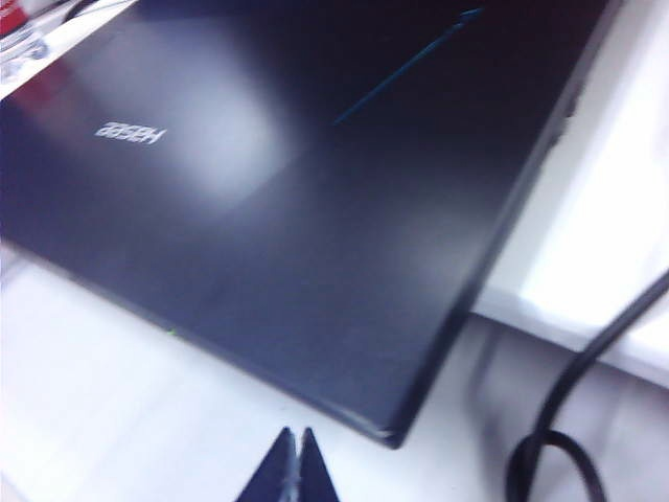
what depth is pixel 14,147 at 27.7 centimeters.
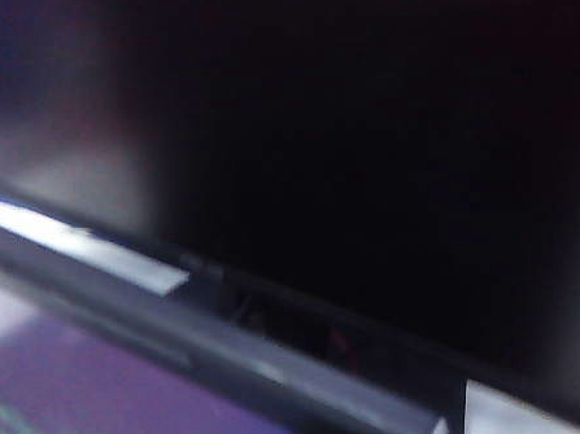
what depth is pixel 291,26 at 20.2 centimeters.
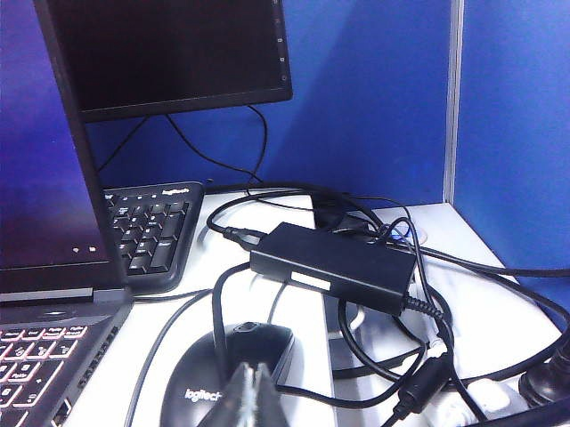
what depth is pixel 370,281 at 31.1 centimeters.
